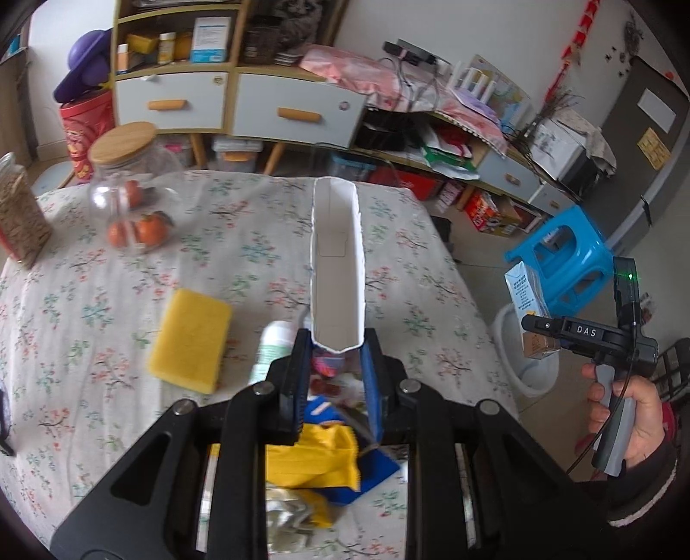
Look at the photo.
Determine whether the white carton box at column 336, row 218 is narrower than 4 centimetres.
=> Yes
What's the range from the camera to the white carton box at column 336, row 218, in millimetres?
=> 141 millimetres
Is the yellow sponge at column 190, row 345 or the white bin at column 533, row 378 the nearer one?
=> The yellow sponge
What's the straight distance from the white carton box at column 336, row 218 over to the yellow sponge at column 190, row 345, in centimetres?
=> 16 centimetres
